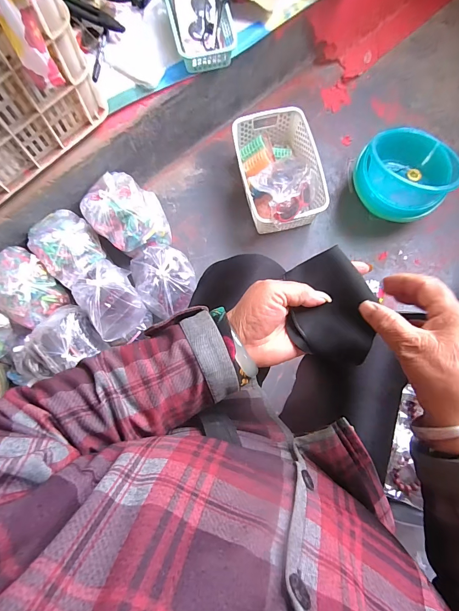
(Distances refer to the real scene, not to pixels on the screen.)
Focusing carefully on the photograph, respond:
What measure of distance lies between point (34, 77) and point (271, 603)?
75.2 cm

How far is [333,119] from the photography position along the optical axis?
3.323 ft

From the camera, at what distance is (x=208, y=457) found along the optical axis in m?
0.231

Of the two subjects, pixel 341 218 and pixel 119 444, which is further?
pixel 341 218

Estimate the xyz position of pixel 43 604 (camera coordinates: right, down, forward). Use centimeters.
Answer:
(-8.3, 13.4, 12.1)

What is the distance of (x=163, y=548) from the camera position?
0.502ft

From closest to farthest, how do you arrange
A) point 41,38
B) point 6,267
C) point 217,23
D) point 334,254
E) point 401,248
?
point 334,254
point 41,38
point 6,267
point 217,23
point 401,248

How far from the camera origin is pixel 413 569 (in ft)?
0.688

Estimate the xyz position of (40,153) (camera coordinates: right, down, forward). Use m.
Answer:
(-0.392, -0.304, 0.707)

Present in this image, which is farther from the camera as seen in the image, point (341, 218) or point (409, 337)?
point (341, 218)

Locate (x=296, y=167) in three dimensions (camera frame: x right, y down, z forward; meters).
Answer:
(0.175, -0.347, 0.886)

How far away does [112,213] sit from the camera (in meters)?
0.725

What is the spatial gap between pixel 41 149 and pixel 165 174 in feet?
1.075

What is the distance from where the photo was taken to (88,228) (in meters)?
0.749

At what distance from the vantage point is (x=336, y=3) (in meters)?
0.925

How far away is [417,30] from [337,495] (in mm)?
1408

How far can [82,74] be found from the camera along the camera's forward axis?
2.167ft

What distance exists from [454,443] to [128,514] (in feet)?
0.784

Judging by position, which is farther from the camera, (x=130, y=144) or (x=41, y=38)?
(x=130, y=144)

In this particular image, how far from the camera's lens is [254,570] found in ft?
0.525

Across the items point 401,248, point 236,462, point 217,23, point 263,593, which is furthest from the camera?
point 401,248

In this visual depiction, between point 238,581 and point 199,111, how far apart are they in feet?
3.156

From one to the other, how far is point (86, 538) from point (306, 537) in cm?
13.7
